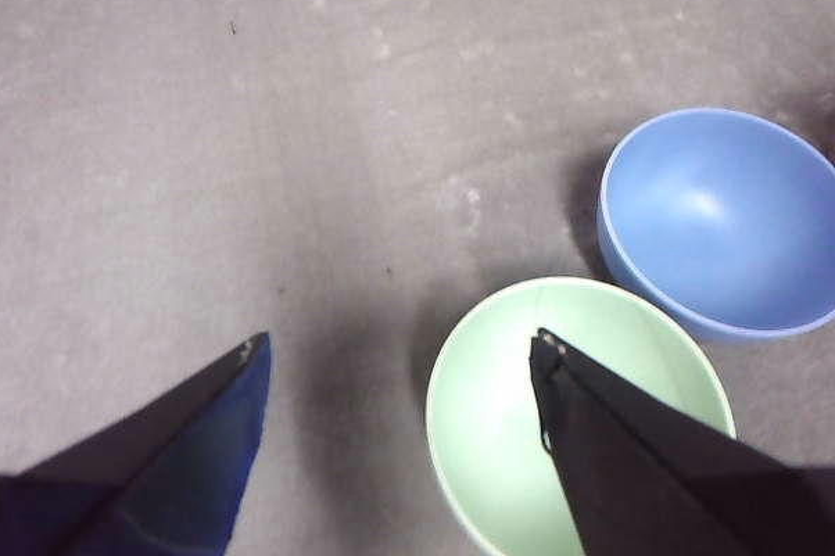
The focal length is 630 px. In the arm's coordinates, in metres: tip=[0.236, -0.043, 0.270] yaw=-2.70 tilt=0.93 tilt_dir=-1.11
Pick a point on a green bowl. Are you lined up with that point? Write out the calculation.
Green bowl: pixel (502, 433)
Going straight down, the gripper lands at: (413, 526)
Error right in the image ~ 0.053 m
Error up in the image ~ 0.047 m
Image right, in the arm's axes = (cos(yaw), sin(yaw)) = (cos(-2.70), sin(-2.70)) = (-0.904, -0.427)
Image up, in the arm's axes = (-sin(yaw), cos(yaw)) = (0.427, -0.904)
Move = error right * image right + error up * image up = 0.053 * (-0.904, -0.427) + 0.047 * (0.427, -0.904) = (-0.028, -0.065) m
New position = tip + move = (0.236, -0.043) + (-0.028, -0.065) = (0.208, -0.108) m
Length of the move = sqrt((-0.028)**2 + (-0.065)**2) = 0.071 m
Lined up (within 0.02 m)? 0.071 >= 0.02, so no
